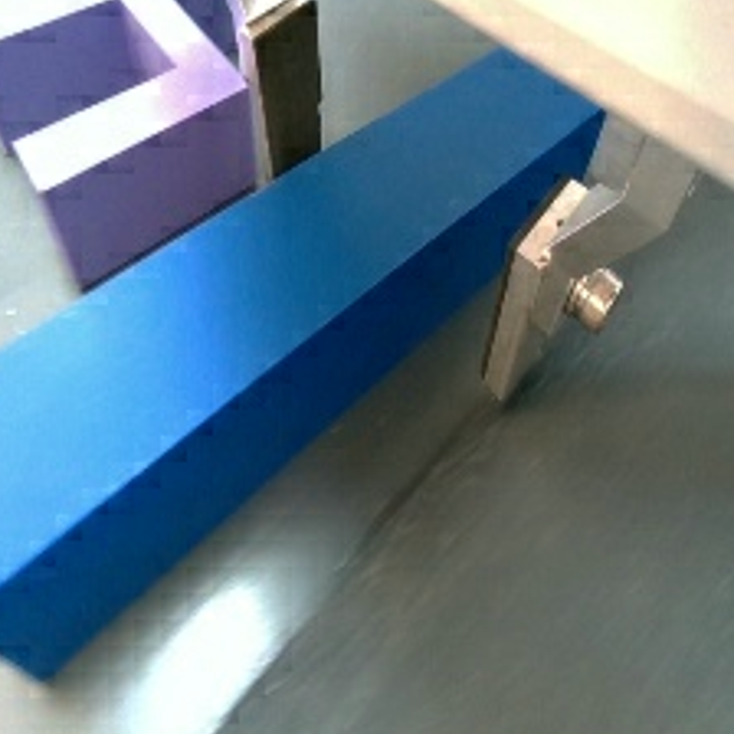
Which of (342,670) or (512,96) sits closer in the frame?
(342,670)

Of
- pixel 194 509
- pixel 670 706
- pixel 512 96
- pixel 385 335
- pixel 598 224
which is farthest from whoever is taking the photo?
pixel 512 96

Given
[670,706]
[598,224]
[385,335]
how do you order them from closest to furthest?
[670,706]
[598,224]
[385,335]

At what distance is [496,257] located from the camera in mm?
167

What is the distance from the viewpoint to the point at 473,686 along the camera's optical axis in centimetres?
8.1

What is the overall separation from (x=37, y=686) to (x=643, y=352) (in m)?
0.152

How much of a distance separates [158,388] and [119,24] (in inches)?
5.40

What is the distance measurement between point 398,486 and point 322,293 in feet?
0.153

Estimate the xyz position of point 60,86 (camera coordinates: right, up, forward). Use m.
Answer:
(-0.113, 0.077, 0.184)

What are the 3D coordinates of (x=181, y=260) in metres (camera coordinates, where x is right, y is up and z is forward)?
(-0.044, 0.019, 0.121)

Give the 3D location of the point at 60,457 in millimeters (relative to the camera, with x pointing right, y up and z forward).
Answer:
(-59, -13, 96)

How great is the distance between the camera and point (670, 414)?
105 millimetres

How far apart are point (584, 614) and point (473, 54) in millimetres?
214

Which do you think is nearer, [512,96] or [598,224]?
[598,224]

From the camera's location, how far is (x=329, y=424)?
14.5 cm

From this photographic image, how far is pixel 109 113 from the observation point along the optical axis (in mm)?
151

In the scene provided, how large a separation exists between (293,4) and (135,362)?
91mm

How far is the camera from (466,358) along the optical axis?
6.34 inches

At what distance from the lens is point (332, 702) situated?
0.092 m

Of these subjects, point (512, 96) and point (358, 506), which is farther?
point (512, 96)

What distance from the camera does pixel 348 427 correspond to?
0.147 m

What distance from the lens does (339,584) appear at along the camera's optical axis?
0.116 m
